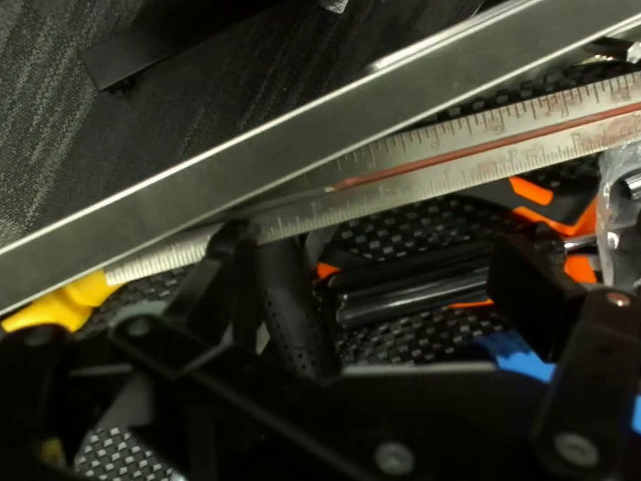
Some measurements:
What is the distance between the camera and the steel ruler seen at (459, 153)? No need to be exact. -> Around 18 centimetres.
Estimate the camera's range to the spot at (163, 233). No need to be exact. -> Around 13 centimetres.
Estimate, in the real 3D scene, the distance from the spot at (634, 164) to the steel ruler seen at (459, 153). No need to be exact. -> Around 7 centimetres.
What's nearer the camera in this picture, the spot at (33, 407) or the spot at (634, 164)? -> The spot at (33, 407).
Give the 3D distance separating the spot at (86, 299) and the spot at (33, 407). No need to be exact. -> Around 8 centimetres.
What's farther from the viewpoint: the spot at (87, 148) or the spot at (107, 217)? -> The spot at (87, 148).
